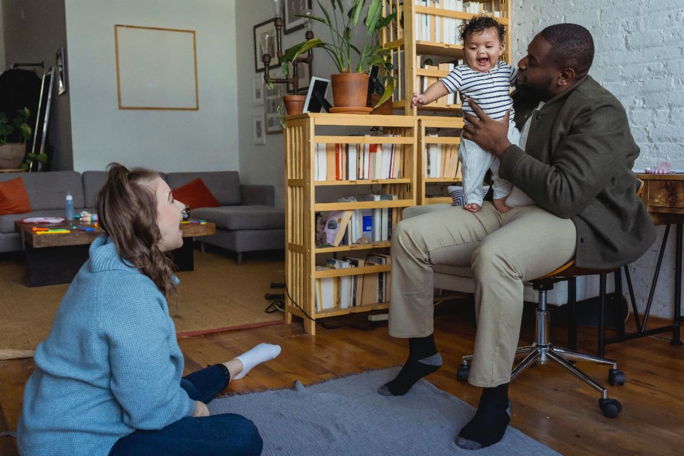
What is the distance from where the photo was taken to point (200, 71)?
705 cm

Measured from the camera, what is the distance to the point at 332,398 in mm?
2230

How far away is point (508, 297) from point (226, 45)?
601 cm

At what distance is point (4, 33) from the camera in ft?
33.4

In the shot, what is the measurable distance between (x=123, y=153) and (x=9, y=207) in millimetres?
1540

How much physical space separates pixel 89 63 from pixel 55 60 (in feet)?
2.68

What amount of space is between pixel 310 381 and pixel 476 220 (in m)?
0.87

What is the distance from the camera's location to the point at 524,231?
1.96 metres

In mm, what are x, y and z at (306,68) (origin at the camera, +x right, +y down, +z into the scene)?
(-300, -1365, 5465)

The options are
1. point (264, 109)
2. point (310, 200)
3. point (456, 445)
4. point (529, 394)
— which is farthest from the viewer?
point (264, 109)

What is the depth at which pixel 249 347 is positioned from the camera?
2.91m

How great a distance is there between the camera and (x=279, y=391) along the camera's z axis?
2.29 metres

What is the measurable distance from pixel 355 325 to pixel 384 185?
85 cm

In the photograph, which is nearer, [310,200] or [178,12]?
[310,200]

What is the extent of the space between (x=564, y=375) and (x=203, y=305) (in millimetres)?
2118

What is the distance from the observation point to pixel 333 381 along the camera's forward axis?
7.89 ft

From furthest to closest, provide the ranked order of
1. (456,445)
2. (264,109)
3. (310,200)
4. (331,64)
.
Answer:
(264,109) → (331,64) → (310,200) → (456,445)

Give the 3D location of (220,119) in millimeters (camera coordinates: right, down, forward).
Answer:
(-1367, -1219, 7195)

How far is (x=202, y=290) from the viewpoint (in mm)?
4215

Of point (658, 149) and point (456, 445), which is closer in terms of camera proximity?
point (456, 445)

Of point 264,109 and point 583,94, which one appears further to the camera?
point 264,109

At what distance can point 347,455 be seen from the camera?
1.81 meters

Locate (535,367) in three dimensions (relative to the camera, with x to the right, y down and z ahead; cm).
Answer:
(78, 57, 258)
